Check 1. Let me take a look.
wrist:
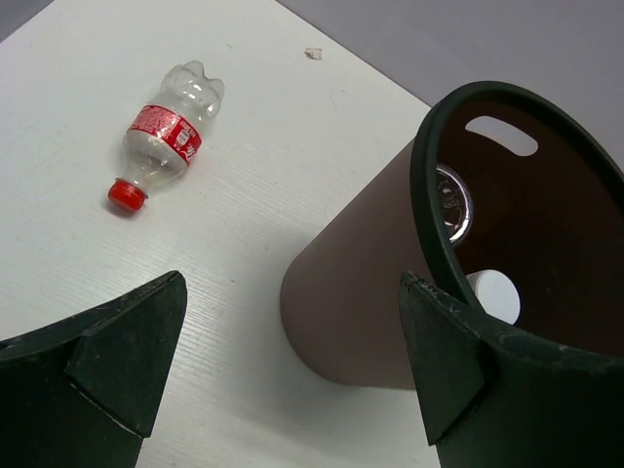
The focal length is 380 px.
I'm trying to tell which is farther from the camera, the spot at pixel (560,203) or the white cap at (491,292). the spot at pixel (560,203)
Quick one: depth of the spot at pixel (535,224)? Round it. 12 inches
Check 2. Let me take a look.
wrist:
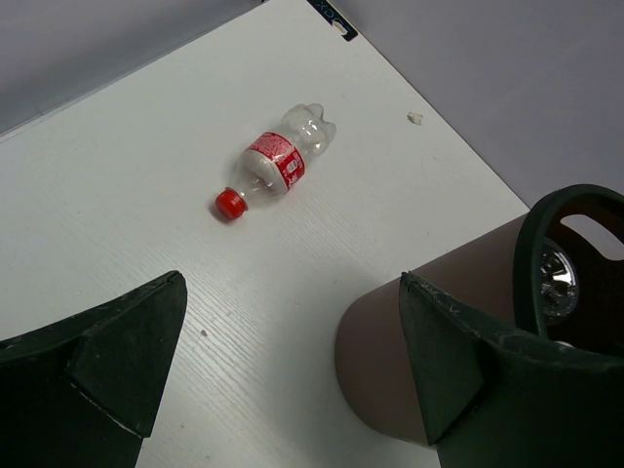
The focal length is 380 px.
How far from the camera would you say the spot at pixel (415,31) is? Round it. 22 inches
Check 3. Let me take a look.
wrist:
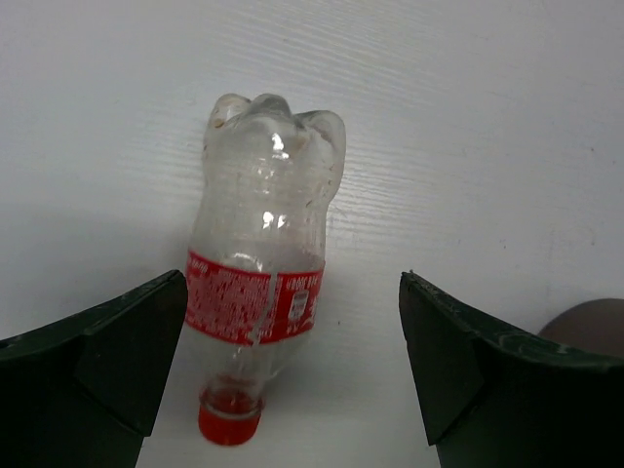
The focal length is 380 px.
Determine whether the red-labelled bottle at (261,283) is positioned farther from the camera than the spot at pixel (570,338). no
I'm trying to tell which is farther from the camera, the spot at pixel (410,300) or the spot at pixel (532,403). the spot at pixel (410,300)
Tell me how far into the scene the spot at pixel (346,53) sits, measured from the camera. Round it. 8 inches
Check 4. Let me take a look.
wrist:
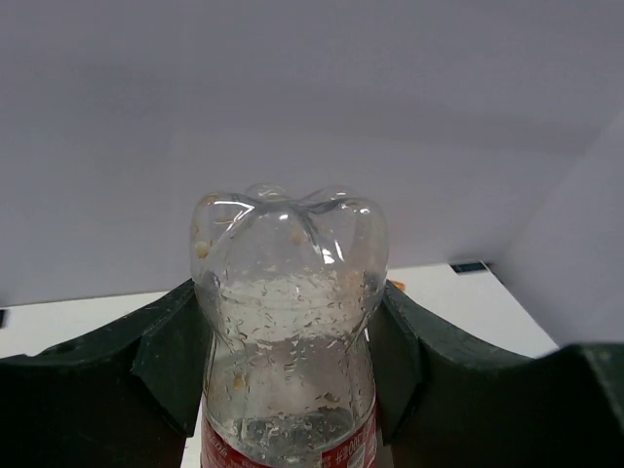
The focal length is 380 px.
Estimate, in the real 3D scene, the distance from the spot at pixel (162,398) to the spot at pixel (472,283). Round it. 36 inches
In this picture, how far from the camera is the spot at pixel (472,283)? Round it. 35 inches
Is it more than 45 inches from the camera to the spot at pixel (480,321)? no
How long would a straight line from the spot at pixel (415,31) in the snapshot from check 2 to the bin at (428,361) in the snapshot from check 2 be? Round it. 22 inches
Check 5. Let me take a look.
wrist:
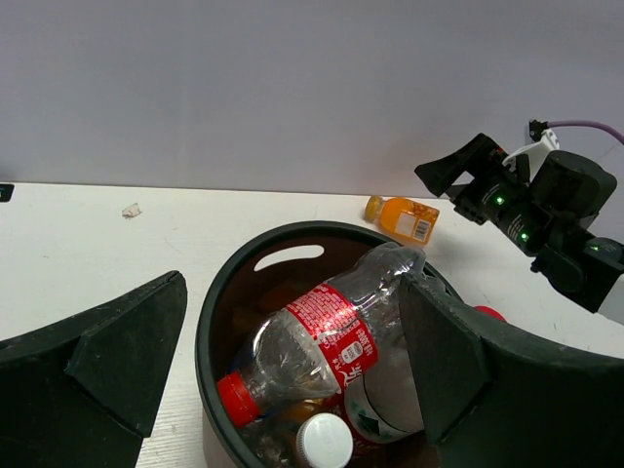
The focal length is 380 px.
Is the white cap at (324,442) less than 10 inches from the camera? yes
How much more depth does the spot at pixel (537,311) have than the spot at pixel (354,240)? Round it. 14 inches
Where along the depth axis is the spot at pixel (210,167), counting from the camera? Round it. 23 inches
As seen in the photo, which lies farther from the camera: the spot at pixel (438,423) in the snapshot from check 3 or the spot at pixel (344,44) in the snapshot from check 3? the spot at pixel (344,44) in the snapshot from check 3
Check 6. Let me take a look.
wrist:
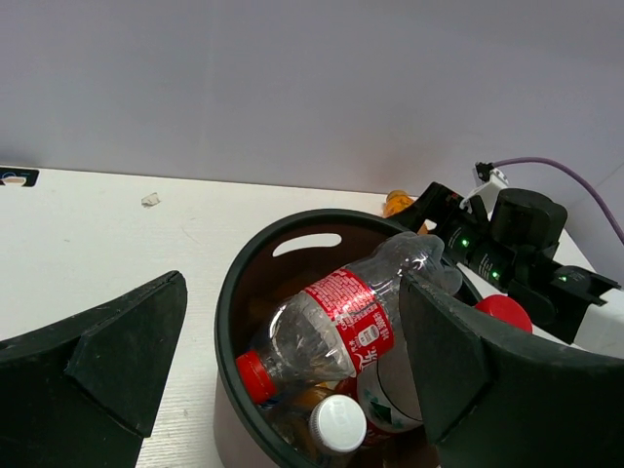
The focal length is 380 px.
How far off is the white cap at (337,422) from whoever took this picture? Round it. 9 inches
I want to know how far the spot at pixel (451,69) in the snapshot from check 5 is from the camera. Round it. 21 inches
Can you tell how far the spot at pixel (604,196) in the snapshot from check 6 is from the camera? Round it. 31 inches
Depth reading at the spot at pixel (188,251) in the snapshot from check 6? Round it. 21 inches
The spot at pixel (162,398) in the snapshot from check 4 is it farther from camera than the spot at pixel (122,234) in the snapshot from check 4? no
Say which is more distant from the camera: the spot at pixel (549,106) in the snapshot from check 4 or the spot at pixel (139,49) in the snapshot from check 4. the spot at pixel (549,106) in the snapshot from check 4
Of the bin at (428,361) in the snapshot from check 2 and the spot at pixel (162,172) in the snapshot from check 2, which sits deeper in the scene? the spot at pixel (162,172) in the snapshot from check 2
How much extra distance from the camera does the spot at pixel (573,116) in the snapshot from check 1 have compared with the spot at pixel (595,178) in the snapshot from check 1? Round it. 11 inches
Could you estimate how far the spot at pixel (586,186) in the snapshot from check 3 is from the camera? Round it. 9 inches
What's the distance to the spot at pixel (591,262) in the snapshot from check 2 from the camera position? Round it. 12 inches
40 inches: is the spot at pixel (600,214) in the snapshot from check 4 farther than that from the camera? no
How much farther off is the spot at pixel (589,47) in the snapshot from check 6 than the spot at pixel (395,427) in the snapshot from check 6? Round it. 10 inches
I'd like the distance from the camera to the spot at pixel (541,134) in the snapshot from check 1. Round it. 11 inches
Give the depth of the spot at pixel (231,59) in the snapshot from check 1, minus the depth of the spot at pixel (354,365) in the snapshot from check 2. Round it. 5 inches
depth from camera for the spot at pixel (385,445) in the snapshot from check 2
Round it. 15 inches
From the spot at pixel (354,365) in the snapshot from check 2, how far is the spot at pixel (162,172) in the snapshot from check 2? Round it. 11 inches
